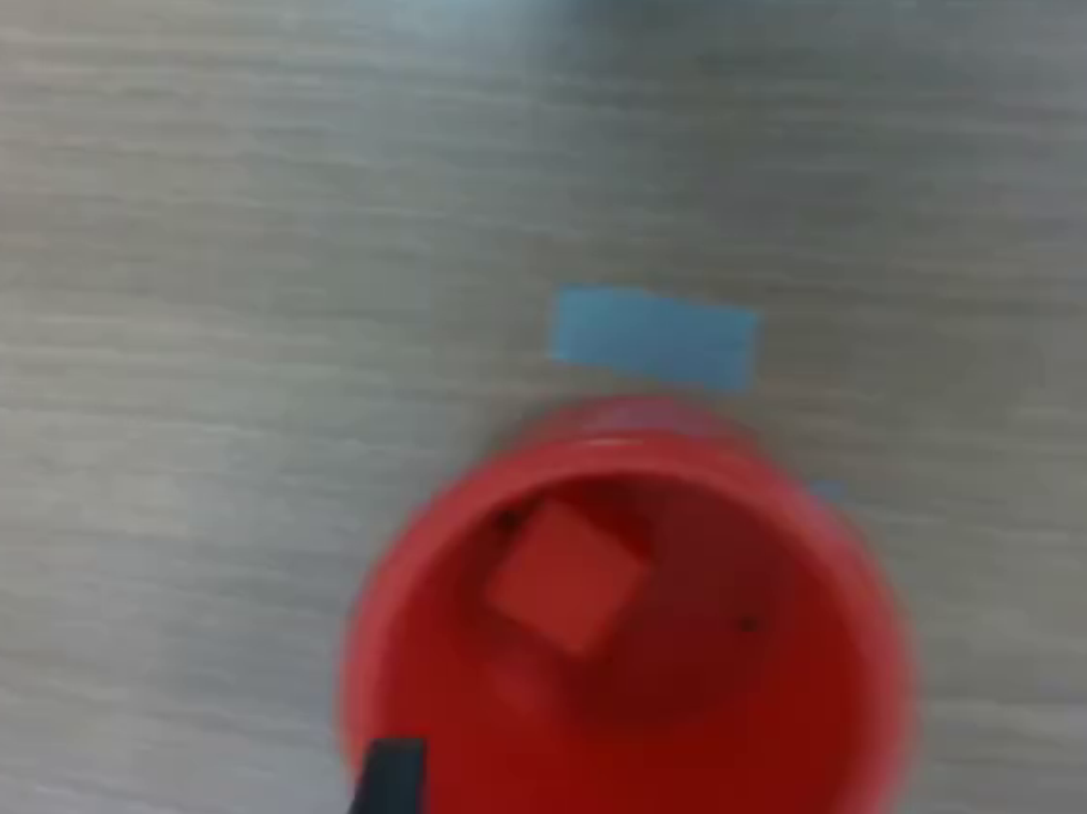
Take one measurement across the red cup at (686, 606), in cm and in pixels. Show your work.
Actual span ~ 8.7 cm
Endpoints: (357, 606), (892, 606)
Span in the image = 892 - 357 = 535 px
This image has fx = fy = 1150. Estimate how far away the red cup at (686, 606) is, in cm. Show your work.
Depth = focal length * actual span / span in the image = 1150 * 8.7 / 535 = 18.7 cm
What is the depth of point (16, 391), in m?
0.274
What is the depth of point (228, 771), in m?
0.288
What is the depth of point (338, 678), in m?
0.281
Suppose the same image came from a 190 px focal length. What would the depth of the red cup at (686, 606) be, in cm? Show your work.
Depth = focal length * actual span / span in the image = 190 * 8.7 / 535 = 3.1 cm
